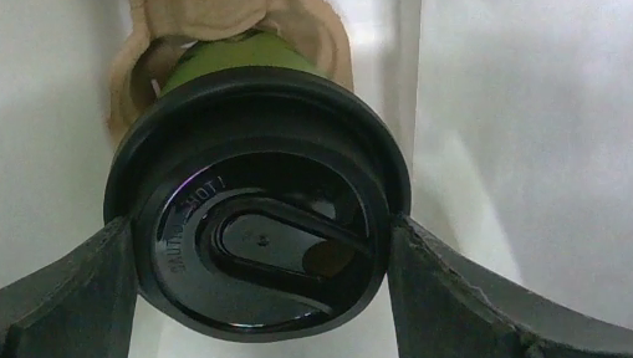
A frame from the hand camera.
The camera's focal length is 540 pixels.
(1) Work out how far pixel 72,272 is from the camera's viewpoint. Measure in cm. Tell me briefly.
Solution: From the viewpoint of this photo, pixel 72,272 is 9.5 cm away.
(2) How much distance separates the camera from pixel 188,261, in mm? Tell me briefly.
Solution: Pixel 188,261 is at a depth of 137 mm.
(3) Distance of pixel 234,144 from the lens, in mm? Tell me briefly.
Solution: In camera coordinates, pixel 234,144 has a depth of 121 mm.
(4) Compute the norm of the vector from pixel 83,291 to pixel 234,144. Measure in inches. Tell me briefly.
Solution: The distance from pixel 83,291 to pixel 234,144 is 1.8 in.
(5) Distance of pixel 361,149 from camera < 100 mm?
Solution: Nope.
